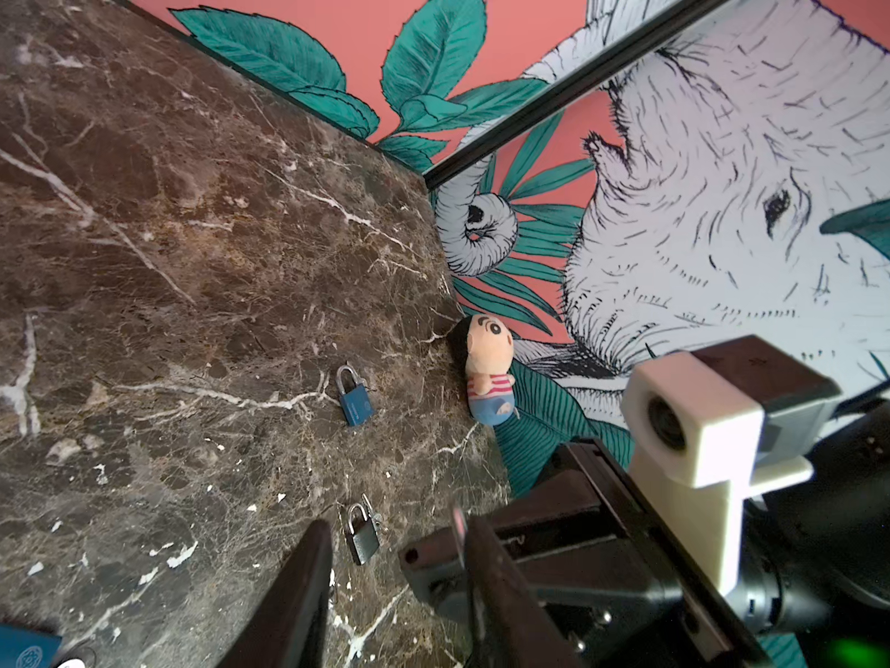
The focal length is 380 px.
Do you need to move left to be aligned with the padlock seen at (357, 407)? Yes
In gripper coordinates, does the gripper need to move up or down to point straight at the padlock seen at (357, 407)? Down
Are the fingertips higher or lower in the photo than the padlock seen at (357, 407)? Lower
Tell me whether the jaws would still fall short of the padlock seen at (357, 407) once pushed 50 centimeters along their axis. No
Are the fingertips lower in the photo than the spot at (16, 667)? No
